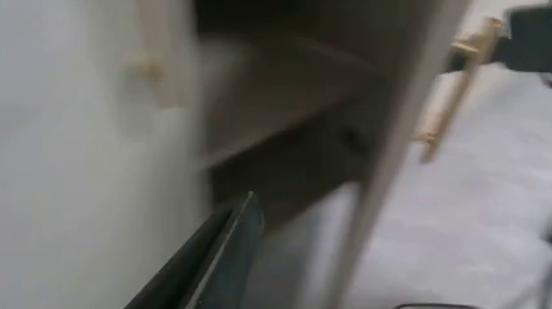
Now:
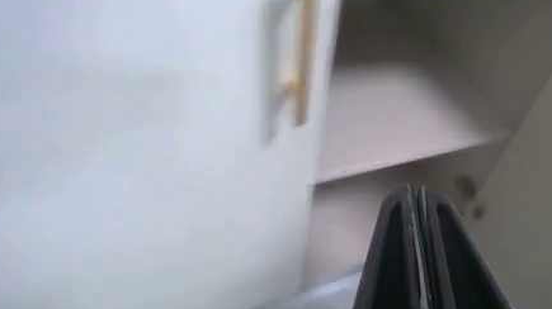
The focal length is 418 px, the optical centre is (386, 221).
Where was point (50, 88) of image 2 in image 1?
out of view
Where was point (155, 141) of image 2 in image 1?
out of view
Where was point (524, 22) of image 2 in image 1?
out of view
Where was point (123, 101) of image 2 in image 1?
out of view
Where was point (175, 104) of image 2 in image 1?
out of view
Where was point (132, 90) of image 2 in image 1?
out of view
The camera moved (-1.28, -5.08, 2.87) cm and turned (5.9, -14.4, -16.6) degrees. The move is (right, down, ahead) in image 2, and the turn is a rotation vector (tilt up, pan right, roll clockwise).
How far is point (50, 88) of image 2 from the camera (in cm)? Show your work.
Match in image 1: out of view, so can't triangulate
Depth ≈ 28.3 cm
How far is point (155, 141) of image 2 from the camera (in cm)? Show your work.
Match in image 1: out of view, so can't triangulate
Depth ≈ 35.7 cm
